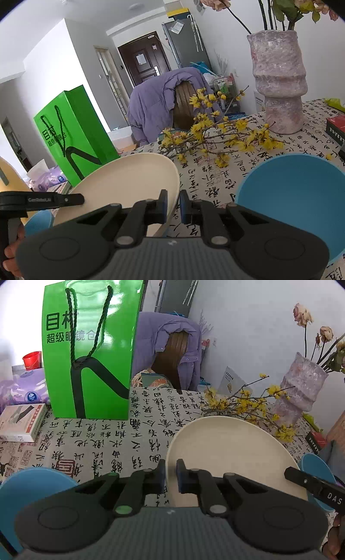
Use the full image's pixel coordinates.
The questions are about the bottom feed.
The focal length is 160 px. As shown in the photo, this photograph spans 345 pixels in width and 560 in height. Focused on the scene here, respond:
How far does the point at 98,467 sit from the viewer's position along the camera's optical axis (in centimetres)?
22.8

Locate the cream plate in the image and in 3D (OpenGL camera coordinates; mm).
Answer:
(232, 452), at (87, -41, -215)

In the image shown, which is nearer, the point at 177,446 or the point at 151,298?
the point at 177,446

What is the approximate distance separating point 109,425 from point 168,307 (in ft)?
8.902

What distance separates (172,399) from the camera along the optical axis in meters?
0.415

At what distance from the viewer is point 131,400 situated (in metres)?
0.375

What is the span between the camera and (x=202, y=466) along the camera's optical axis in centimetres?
19.3

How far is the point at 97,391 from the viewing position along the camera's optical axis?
0.269 metres

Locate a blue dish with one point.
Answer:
[32,486]

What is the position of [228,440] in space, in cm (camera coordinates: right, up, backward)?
(8.1, -2.5, -22.0)

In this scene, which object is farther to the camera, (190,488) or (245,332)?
(245,332)

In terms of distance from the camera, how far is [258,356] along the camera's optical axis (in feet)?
3.223

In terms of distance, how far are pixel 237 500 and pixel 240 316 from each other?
1.551 metres

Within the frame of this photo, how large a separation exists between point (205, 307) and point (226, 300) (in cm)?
53.7

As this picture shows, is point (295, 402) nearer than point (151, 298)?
Yes

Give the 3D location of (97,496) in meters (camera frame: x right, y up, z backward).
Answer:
(-0.034, -0.034, -0.064)

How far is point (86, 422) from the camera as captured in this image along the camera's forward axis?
292 mm

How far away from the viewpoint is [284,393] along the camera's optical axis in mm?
285

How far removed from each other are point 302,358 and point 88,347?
0.519 m

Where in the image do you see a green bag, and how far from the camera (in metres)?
(90,351), 0.201 metres

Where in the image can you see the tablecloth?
[121, 434]
